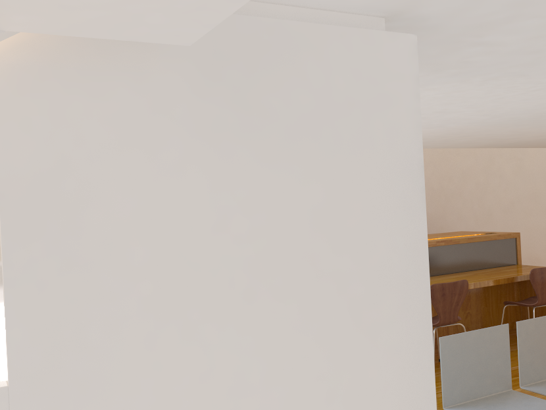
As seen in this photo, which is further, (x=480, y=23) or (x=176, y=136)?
(x=480, y=23)

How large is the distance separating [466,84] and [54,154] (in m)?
0.93

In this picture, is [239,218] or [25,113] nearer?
[25,113]

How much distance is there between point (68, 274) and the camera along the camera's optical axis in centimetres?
51

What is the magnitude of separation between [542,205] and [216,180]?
291 inches

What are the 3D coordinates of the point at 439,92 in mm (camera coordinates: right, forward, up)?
(362, 1277, 245)

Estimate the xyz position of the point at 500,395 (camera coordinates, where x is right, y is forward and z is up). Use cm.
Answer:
(110, 285, -92)

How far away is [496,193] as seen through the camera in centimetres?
776

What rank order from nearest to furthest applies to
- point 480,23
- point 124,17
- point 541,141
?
1. point 124,17
2. point 480,23
3. point 541,141

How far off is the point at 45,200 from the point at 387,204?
1.23 ft

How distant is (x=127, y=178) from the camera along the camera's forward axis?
1.75ft

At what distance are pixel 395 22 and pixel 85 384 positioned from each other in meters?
0.56

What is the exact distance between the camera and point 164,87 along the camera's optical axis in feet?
1.82

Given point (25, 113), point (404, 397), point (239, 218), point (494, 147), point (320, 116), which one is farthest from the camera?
point (494, 147)

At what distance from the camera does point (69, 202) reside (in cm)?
51

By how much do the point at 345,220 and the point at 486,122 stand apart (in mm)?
1398

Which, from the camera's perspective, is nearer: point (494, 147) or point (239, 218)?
point (239, 218)

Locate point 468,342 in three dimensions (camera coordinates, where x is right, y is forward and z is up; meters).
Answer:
(0.93, 2.79, -0.65)

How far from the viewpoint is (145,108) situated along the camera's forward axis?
54cm

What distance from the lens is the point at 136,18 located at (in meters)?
0.44

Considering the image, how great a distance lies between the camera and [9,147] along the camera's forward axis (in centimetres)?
49

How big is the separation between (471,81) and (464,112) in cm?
45

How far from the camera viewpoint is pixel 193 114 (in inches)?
22.3
